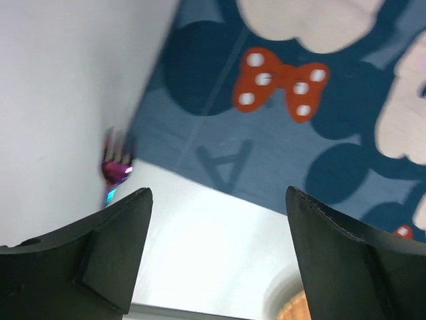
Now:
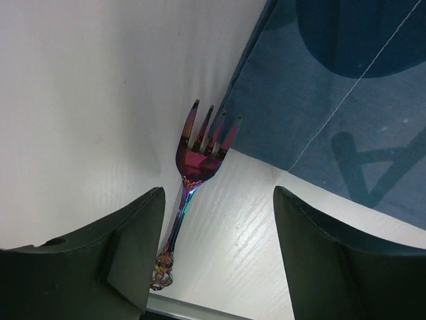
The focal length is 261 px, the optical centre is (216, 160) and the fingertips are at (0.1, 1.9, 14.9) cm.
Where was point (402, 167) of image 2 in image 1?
[239, 166]
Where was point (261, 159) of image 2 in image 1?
[157, 164]
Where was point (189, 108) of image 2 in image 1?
[107, 132]
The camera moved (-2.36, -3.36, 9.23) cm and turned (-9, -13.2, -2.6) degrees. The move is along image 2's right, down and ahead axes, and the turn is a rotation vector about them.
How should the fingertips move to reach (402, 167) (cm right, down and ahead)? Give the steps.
Match in image 1: (239, 166)
Lens distortion: small
With the camera's turn undone = (239, 166) rotated by (9, 13.2, 2.6) degrees = (303, 126)
Parallax in x = 303 - 402 = -99 px
Pixels from centre = 303 - 216 = 87 px
Depth = (focal length · move right - pixels from centre · move ahead) / parallax = (261 · (-2.36) - 87 · 9.23) / (-99) = (-615.96 - 803.01) / (-99) = -1418.97 / (-99) = 14.3 cm
Right of the camera = (x - centre x) · depth / focal length = (402 - 216) · 14.3 / 261 = 10.2 cm
Down from the camera = (y - centre y) · depth / focal length = (167 - 160) · 14.3 / 261 = 0.4 cm
From the fingertips = (right, down, depth) - fingertips = (10.2, 0.4, 14.3) - (0.1, 1.9, 14.9) = (10.1, -1.5, -0.6) cm
Between the fingers? no
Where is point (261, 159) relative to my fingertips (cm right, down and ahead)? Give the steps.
Match in image 1: (157, 164)
Lens distortion: small
With the camera's turn undone = (157, 164) rotated by (9, 13.2, 2.6) degrees = (219, 122)
Parallax in x = 219 - 261 = -42 px
Pixels from centre = 219 - 216 = 3 px
Depth = (focal length · move right - pixels from centre · move ahead) / parallax = (261 · (-2.36) - 3 · 9.23) / (-42) = (-615.96 - 27.69) / (-42) = -643.65 / (-42) = 15.3 cm
Right of the camera = (x - centre x) · depth / focal length = (261 - 216) · 15.3 / 261 = 2.6 cm
Down from the camera = (y - centre y) · depth / focal length = (159 - 160) · 15.3 / 261 = -0.1 cm
From the fingertips = (right, down, depth) - fingertips = (2.6, -0.1, 15.3) - (0.1, 1.9, 14.9) = (2.5, -2.0, 0.4) cm
Between the fingers? no
